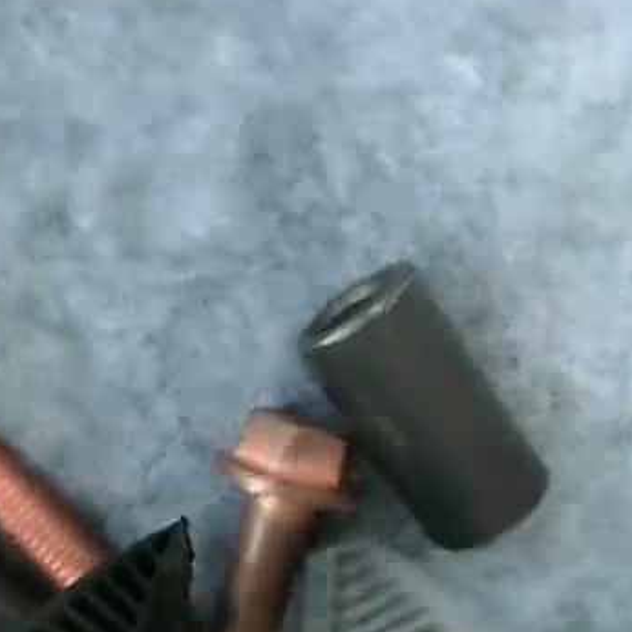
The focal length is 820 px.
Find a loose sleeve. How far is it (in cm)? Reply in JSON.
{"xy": [422, 408], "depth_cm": 9.8}
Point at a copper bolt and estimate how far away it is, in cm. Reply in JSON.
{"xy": [285, 468], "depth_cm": 10.3}
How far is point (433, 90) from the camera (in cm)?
9.9
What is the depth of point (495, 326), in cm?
10.8
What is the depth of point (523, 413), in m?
0.11
